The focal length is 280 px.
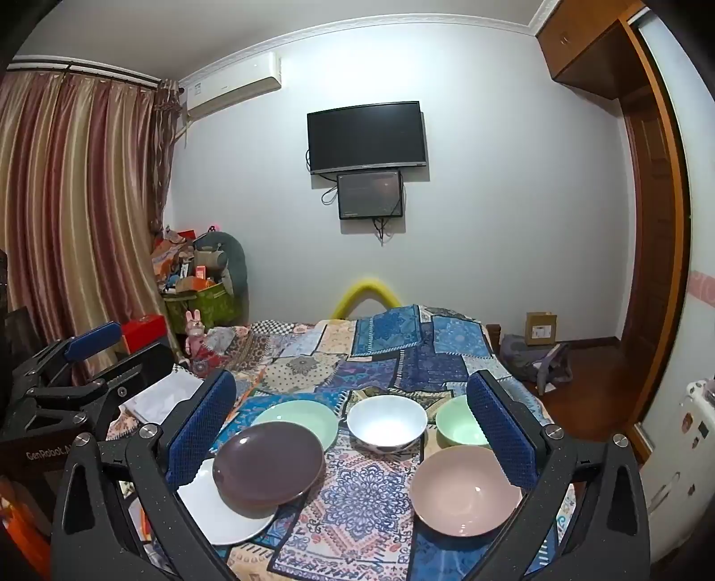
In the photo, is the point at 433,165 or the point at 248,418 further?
the point at 433,165

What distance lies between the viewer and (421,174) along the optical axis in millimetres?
1552

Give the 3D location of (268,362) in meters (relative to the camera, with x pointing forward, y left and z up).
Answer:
(1.128, 0.347, -0.281)

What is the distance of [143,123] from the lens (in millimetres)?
1449

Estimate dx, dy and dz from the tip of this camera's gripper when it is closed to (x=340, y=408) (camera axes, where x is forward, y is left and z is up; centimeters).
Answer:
(41.8, 1.9, -19.6)

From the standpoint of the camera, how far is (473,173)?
58.14 inches

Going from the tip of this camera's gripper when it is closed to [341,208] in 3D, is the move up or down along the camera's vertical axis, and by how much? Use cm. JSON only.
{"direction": "up", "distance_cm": 58.0}

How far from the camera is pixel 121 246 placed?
138.2cm

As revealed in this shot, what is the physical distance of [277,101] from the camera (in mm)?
1593

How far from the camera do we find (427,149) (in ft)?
4.92

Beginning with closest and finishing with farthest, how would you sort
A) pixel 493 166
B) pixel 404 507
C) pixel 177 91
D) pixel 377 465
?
pixel 404 507 → pixel 377 465 → pixel 493 166 → pixel 177 91

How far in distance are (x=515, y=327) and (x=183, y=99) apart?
132.93 inches

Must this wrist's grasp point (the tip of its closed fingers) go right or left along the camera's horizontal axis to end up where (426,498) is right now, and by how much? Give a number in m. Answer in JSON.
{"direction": "right", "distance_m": 0.113}

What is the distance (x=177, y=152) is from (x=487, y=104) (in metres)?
2.49

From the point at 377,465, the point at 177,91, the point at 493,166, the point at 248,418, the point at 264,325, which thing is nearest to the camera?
the point at 377,465

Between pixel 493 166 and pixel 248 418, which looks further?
pixel 493 166

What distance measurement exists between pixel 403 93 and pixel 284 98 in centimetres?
84.4

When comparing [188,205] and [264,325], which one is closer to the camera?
[264,325]

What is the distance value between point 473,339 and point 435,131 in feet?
4.34

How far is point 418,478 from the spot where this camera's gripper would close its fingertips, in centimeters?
30.9

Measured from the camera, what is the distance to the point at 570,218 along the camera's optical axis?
1.38 meters

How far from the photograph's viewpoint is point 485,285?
1649mm

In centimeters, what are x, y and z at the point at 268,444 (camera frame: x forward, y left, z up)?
(43.7, 14.6, -26.9)

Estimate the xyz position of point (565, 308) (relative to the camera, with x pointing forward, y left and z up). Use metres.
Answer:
(1.548, -1.560, -0.080)

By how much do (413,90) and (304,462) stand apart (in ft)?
6.45

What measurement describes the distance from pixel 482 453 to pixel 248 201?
2.00 metres

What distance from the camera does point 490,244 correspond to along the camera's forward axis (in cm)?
157.1
